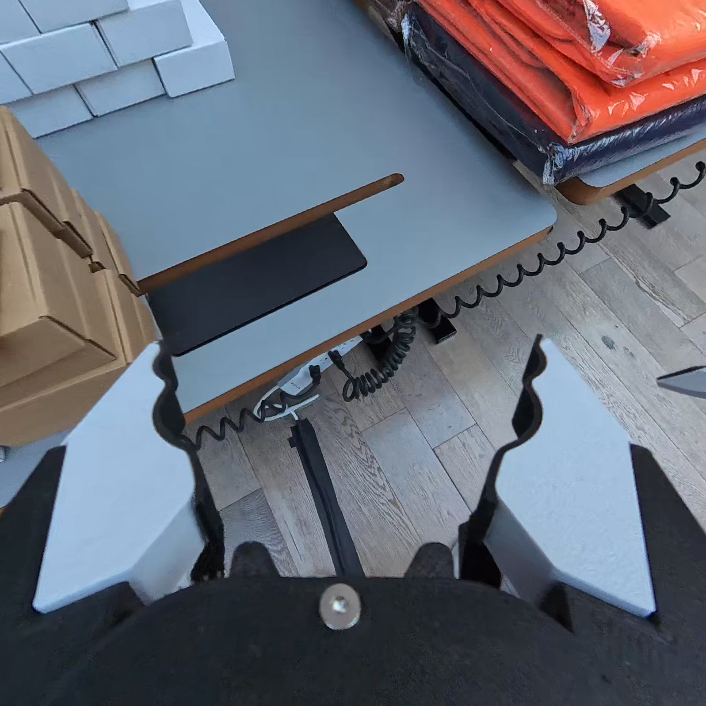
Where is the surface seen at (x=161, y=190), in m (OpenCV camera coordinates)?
(-0.258, -0.218, 0.480)

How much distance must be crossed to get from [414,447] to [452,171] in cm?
78.7

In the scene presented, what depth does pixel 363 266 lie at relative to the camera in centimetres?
44.8

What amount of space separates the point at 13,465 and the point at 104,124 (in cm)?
47.6

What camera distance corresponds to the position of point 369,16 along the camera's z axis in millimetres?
638

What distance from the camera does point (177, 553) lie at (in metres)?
0.066

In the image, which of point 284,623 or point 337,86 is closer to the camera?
point 284,623

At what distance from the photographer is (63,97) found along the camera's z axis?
0.480 meters

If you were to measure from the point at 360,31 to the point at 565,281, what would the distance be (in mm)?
1077

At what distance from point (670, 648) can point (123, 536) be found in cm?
8.6

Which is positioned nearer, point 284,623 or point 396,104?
point 284,623

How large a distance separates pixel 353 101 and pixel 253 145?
17.5 centimetres

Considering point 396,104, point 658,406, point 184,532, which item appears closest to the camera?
point 184,532

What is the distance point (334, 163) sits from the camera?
50.9cm

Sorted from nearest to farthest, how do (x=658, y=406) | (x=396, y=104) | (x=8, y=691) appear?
(x=8, y=691) → (x=396, y=104) → (x=658, y=406)

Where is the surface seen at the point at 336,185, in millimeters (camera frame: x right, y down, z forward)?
(-24, -231, 495)

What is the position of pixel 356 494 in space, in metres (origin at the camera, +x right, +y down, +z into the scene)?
(0.009, 0.409, 1.022)

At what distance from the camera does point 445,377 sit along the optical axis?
1165mm

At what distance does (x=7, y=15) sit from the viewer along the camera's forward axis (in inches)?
15.49

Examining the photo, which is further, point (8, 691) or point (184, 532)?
point (184, 532)

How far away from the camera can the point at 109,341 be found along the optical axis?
29.7 cm

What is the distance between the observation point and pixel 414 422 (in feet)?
3.627

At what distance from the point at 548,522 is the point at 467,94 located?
0.601 metres
